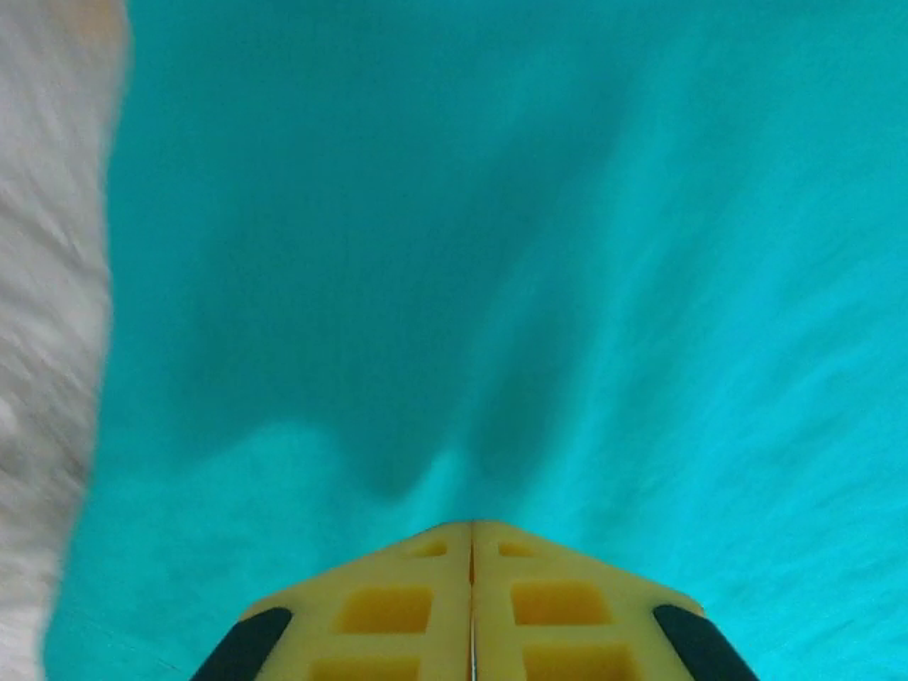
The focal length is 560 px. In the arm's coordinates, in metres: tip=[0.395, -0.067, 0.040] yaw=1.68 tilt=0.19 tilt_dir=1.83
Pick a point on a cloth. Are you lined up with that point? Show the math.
Cloth: pixel (468, 284)
Going straight down, the gripper lands at: (446, 462)
Gap right in the image ~ 0.005 m
Gap up in the image ~ 0.039 m
Image right, in the arm's axes = (cos(yaw), sin(yaw)) = (cos(1.68), sin(1.68)) = (-0.109, 0.994)
Image up, in the arm's axes = (-sin(yaw), cos(yaw)) = (-0.994, -0.109)
Move = gap right * image right + gap up * image up = 0.005 * (-0.109, 0.994) + 0.039 * (-0.994, -0.109) = (-0.039, 0.001) m
New position = tip + move = (0.395, -0.067) + (-0.039, 0.001) = (0.356, -0.066) m
Distance to move = sqrt((-0.039)**2 + 0.001**2) = 0.039 m
Lined up (within 0.02 m)? 0.039 >= 0.02, so no
